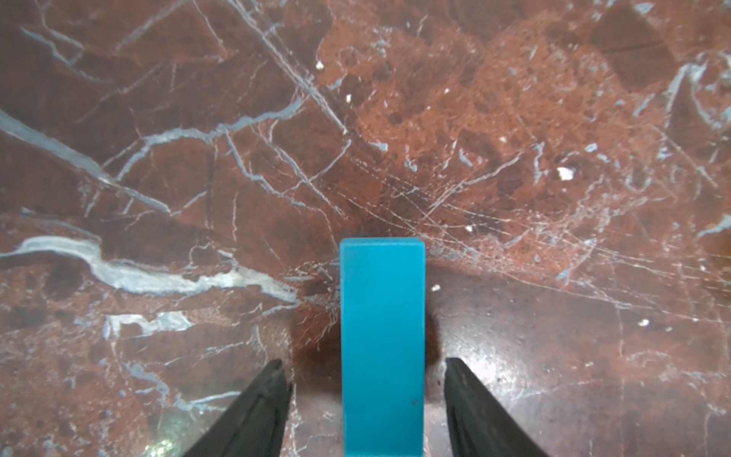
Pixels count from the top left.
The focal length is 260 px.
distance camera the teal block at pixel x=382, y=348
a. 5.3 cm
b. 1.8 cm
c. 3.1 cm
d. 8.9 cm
d
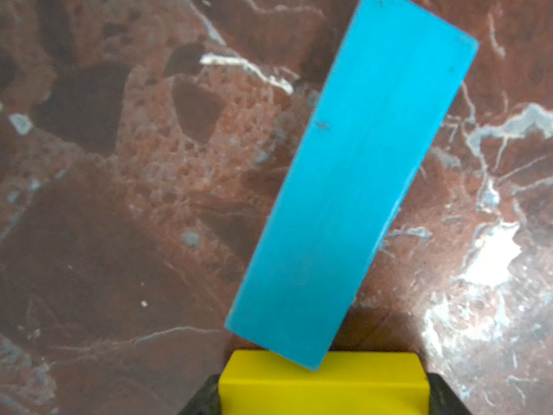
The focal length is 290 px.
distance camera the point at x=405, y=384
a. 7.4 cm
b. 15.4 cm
a
